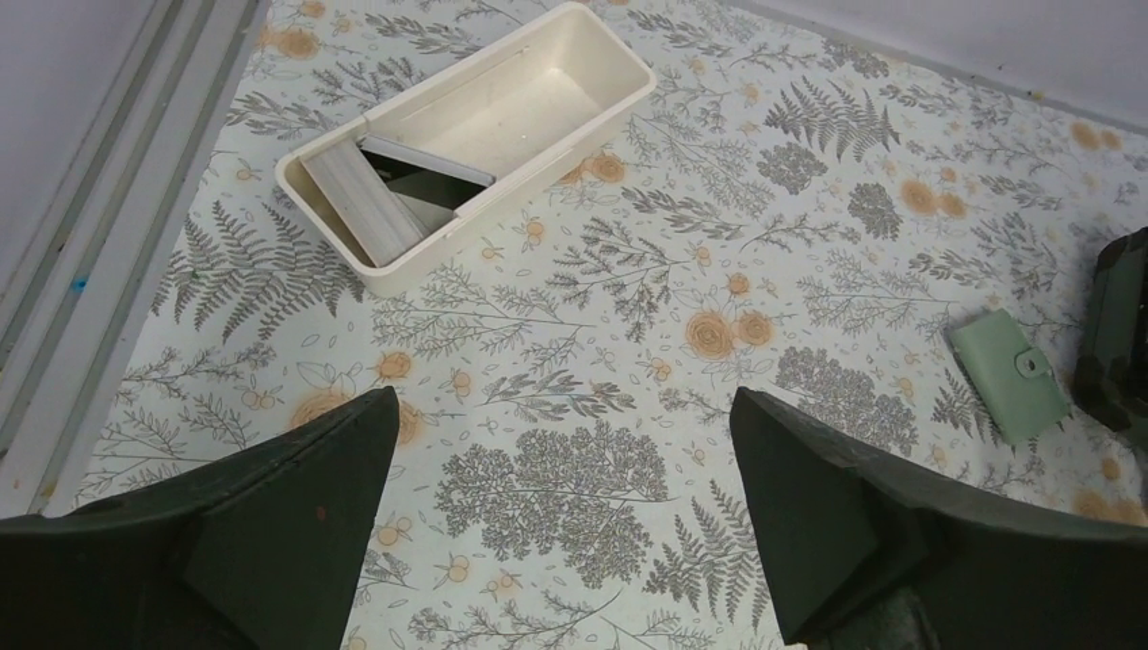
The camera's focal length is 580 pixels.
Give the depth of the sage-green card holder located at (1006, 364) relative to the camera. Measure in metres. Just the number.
0.500
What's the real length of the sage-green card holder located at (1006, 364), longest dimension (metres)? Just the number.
0.107
